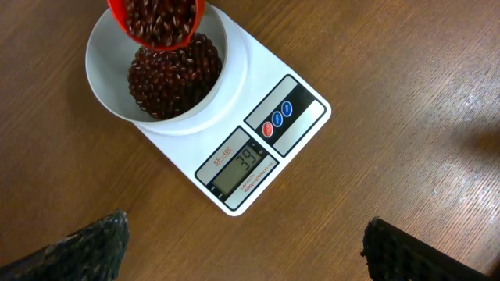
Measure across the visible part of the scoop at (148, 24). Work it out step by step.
Real size ≈ 5.1 cm
Edges: (119, 24), (198, 24)
Size in pixels = 198 − 119 = 79 px
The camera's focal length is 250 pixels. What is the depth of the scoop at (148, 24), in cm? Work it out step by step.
Depth = focal length × real size ÷ size in pixels = 250 × 5.1 ÷ 79 = 16.1 cm
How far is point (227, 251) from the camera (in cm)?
26.1
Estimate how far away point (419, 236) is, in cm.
25.0
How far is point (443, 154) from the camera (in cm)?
25.9
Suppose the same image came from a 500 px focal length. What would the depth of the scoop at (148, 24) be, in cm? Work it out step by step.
Depth = focal length × real size ÷ size in pixels = 500 × 5.1 ÷ 79 = 32.3 cm
